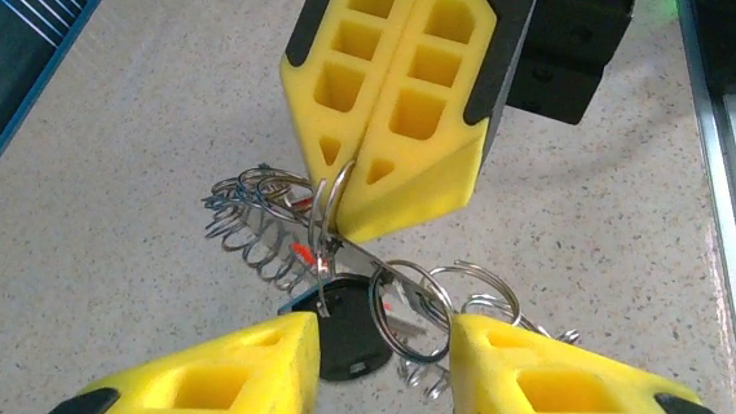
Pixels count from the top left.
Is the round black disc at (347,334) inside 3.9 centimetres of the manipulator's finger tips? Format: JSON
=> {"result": true}
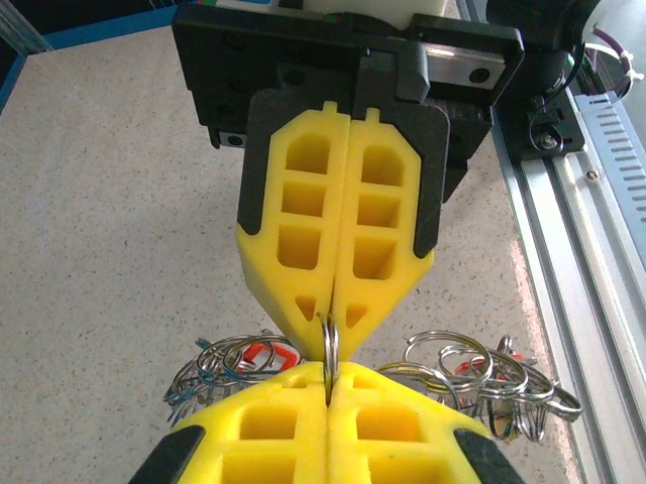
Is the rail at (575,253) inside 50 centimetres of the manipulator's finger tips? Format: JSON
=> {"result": true}
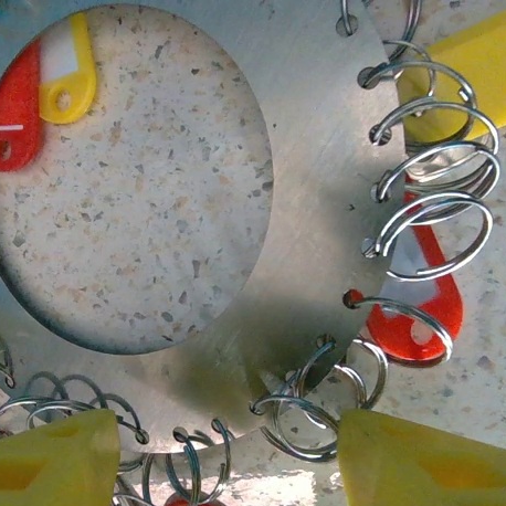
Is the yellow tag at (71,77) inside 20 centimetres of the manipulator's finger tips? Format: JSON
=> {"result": true}
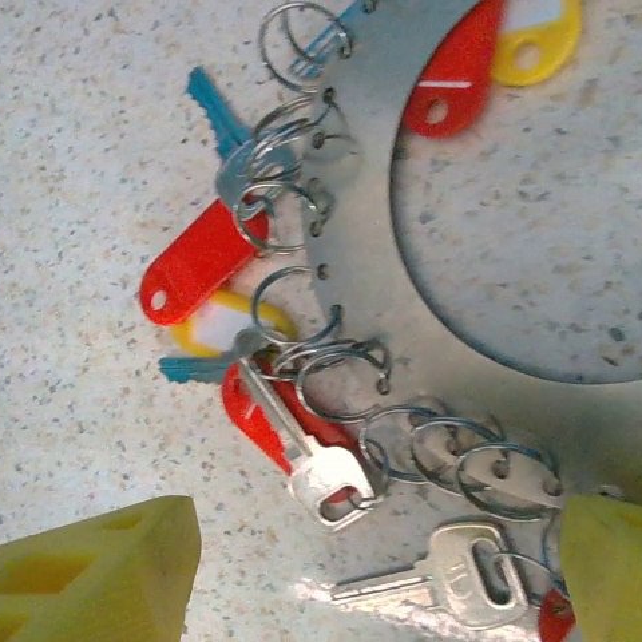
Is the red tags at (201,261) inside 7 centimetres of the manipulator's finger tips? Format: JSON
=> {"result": false}
